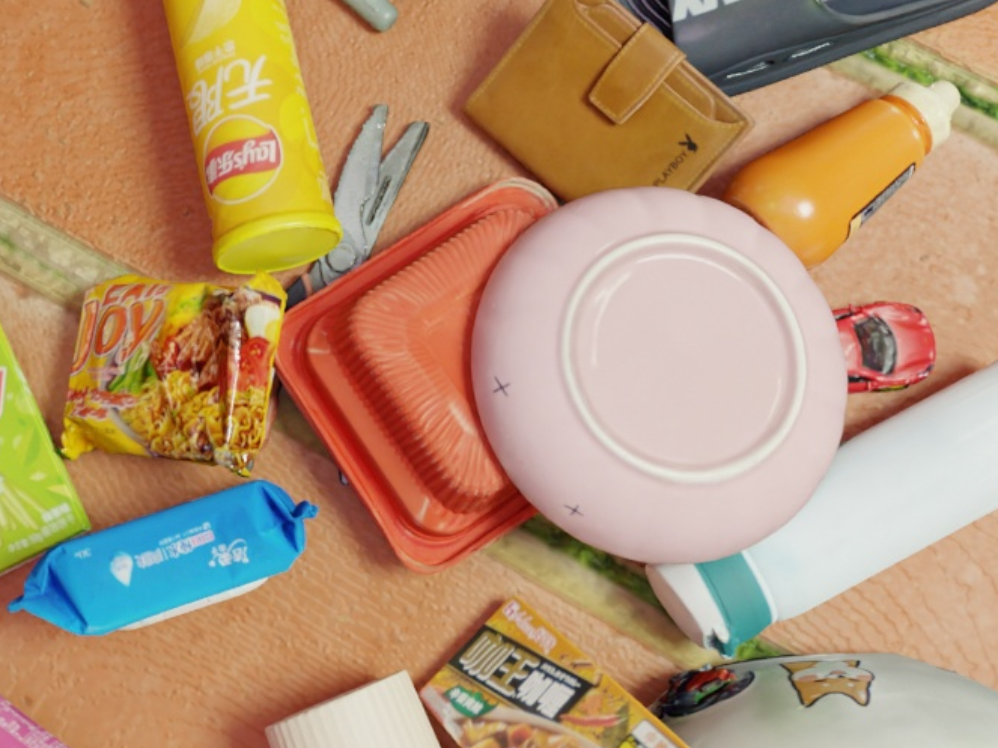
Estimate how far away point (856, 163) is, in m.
0.720
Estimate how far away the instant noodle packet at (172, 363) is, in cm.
73.9
